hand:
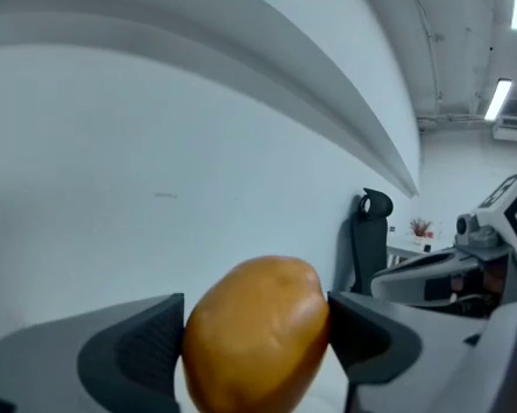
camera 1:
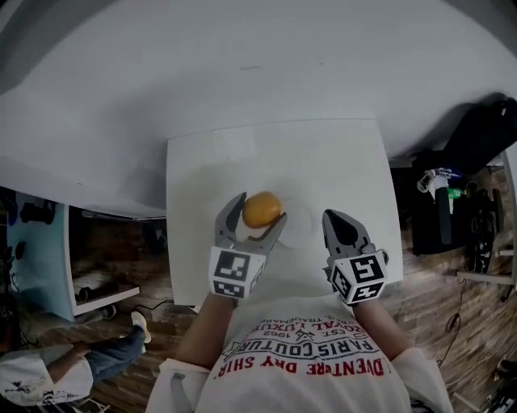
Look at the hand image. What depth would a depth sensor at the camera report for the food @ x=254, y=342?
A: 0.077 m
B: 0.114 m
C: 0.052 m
C: 0.052 m
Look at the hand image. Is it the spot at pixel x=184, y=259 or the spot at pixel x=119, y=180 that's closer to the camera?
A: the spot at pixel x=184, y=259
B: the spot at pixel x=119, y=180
B: the spot at pixel x=119, y=180
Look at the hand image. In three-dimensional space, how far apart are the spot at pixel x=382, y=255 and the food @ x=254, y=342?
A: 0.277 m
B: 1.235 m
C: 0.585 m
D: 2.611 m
B: 1.235 m
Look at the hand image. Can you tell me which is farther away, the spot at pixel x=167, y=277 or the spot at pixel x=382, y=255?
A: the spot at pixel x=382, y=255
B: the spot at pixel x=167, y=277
A: the spot at pixel x=382, y=255
